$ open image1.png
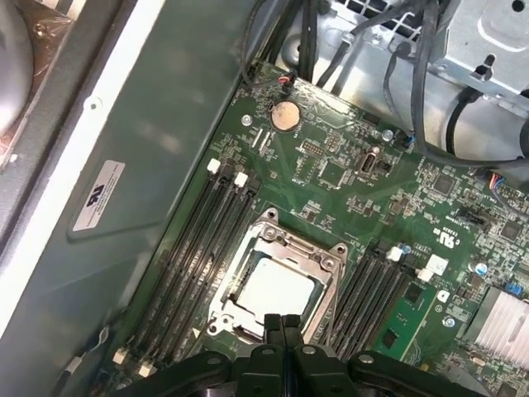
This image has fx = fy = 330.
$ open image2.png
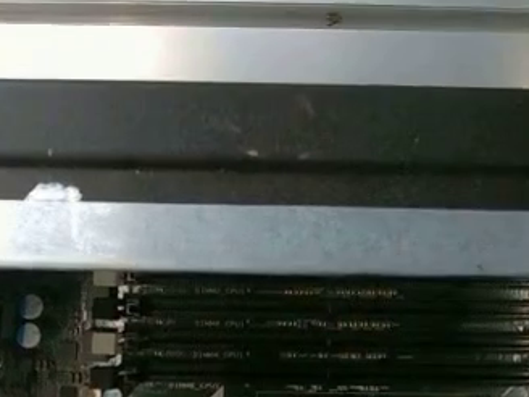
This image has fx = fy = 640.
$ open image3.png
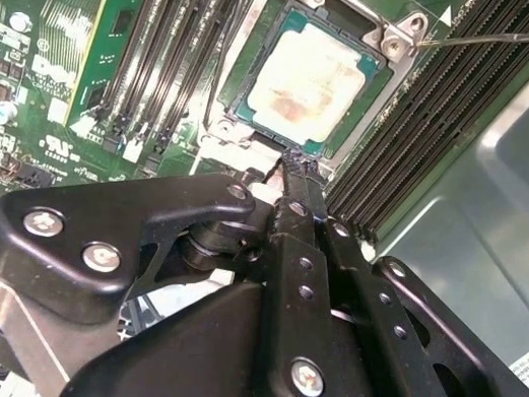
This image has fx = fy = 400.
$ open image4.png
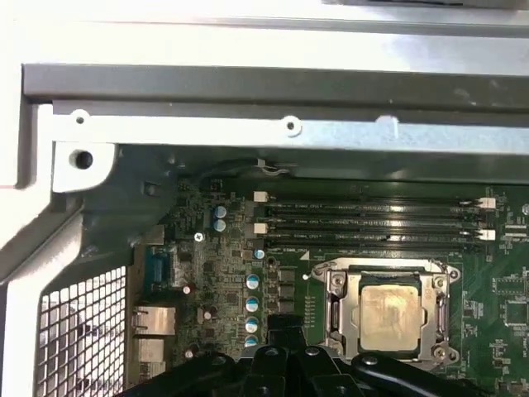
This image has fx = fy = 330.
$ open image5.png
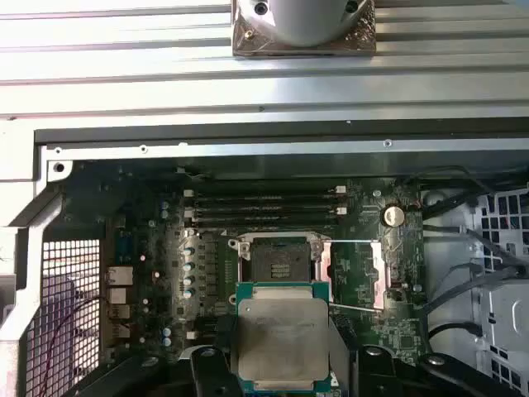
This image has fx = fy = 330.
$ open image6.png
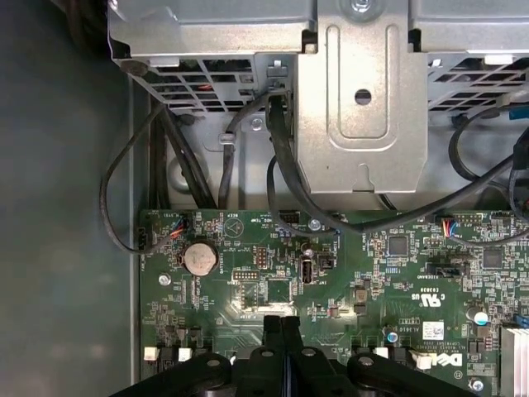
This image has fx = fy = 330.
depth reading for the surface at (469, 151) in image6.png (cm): 21
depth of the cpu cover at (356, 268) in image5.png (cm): 32
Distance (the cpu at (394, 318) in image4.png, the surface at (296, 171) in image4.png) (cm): 12
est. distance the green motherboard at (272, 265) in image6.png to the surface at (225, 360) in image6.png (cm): 10
